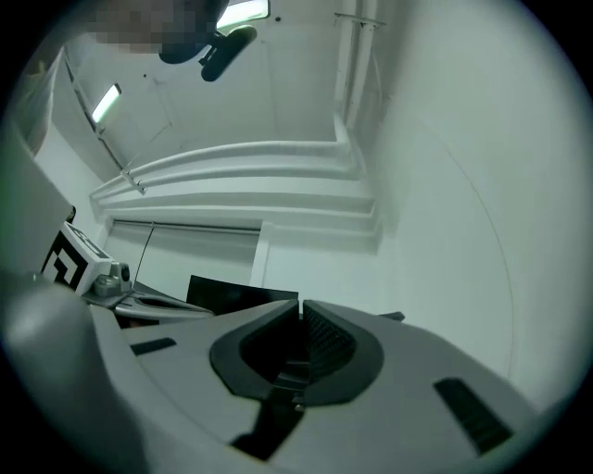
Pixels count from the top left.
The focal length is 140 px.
- Estimate the camera's range to point (280, 214).
A. 0.57 metres
B. 0.83 metres
C. 1.80 metres
D. 1.23 metres
- D. 1.23 metres
- How far is point (295, 135) from me, looking through this camera?
A. 0.77 metres
B. 3.69 metres
C. 1.69 metres
D. 8.08 metres
- C. 1.69 metres
- Quick one: depth of point (422, 198)?
A. 0.93 metres
B. 0.45 metres
C. 1.33 metres
D. 0.65 metres
- D. 0.65 metres
